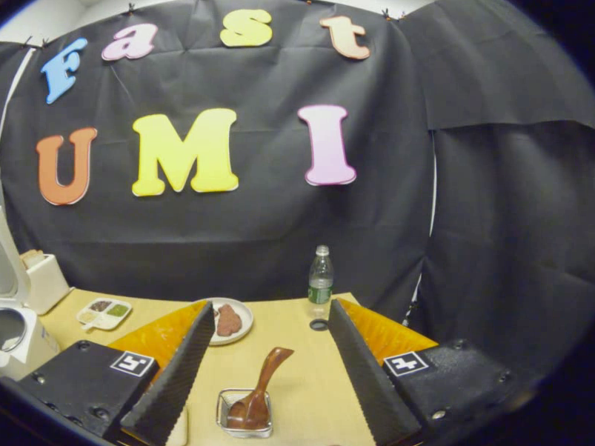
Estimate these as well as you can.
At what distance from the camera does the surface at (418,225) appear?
Roughly 85 centimeters from the viewpoint.
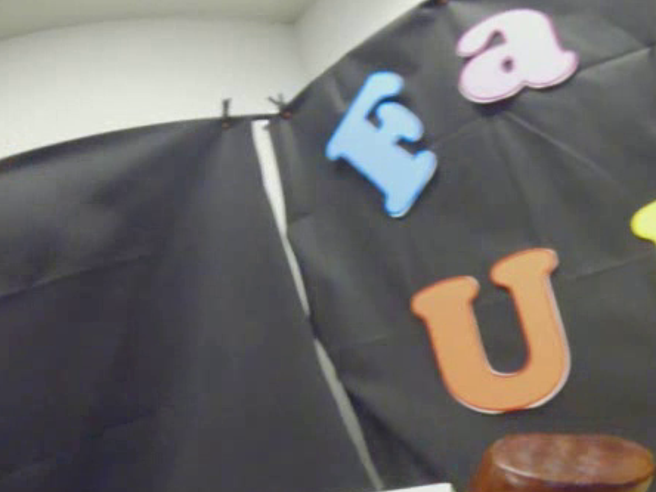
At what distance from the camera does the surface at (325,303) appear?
Roughly 112 centimeters from the viewpoint.
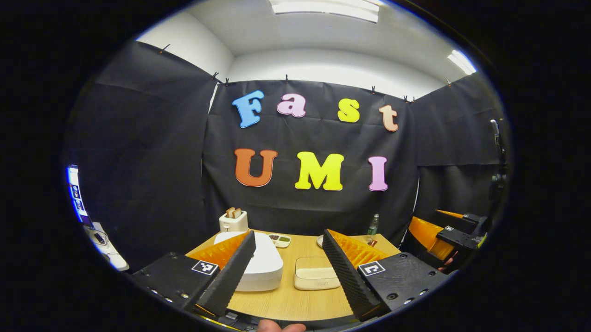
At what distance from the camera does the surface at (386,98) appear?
Roughly 92 centimeters from the viewpoint.
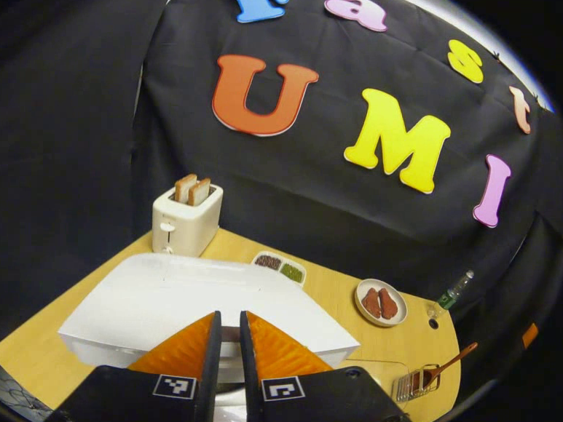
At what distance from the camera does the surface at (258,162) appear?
Roughly 67 centimeters from the viewpoint.
